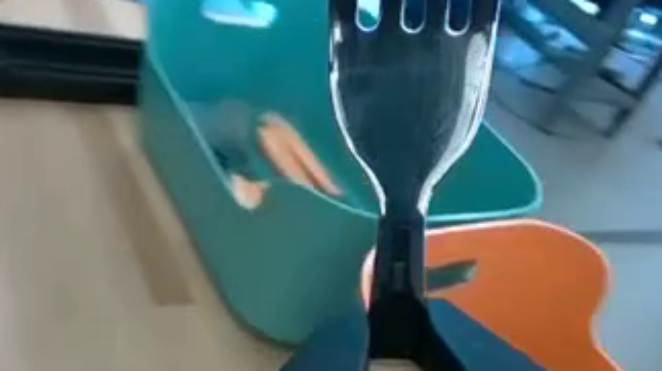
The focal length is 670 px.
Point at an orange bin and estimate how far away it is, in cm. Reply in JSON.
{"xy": [517, 269], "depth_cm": 37.4}
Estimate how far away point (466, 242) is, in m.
0.34
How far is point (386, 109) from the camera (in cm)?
10.1
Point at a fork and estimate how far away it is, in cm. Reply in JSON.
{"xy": [408, 72], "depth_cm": 10.1}
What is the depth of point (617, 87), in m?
3.50
